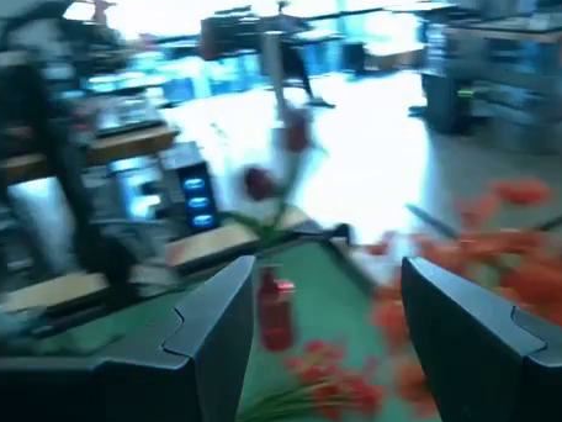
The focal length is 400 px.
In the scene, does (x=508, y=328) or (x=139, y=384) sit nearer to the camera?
(x=139, y=384)

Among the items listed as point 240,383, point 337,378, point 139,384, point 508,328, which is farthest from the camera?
point 337,378

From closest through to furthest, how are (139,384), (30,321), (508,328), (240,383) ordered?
1. (139,384)
2. (508,328)
3. (240,383)
4. (30,321)

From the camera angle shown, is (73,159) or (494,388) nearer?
(494,388)

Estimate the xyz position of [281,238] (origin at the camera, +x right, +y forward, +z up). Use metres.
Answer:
(0.003, 0.818, -0.056)

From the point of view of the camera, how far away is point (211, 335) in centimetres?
6.7

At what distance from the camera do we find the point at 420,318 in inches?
3.62

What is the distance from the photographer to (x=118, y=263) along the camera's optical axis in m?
0.657

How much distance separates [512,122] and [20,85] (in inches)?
144.53

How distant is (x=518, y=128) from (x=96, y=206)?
3567 millimetres

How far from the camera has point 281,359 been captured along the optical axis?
0.566 metres

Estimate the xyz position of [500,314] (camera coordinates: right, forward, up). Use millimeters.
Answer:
(40, 70, -19)

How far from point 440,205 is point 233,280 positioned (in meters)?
2.751

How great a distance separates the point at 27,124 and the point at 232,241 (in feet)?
1.431

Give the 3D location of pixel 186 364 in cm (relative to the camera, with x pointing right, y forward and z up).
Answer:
(-1.3, 5.8, -2.2)

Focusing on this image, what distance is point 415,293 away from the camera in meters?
0.094

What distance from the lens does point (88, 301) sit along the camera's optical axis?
736mm

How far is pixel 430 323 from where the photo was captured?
0.285 ft

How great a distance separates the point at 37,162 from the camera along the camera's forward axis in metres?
0.541

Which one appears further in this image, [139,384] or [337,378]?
[337,378]

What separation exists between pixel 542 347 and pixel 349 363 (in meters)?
0.523

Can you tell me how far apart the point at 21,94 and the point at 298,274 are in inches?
19.40

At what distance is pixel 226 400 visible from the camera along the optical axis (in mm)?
77
